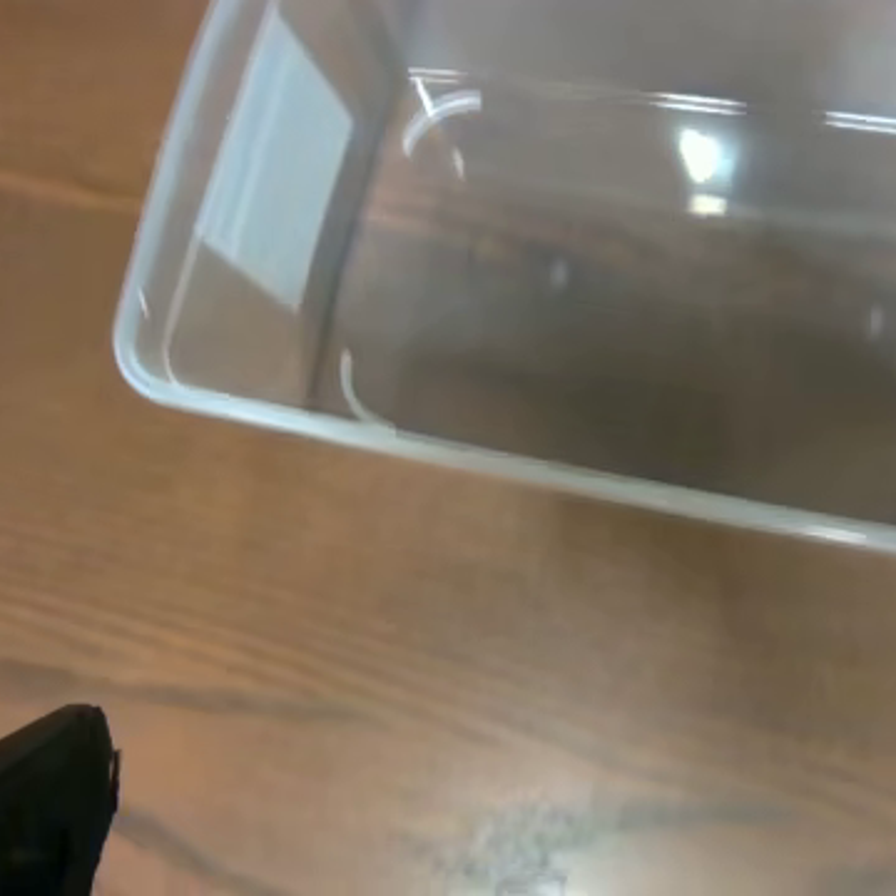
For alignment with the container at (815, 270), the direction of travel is right.
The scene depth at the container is 30.4 cm.
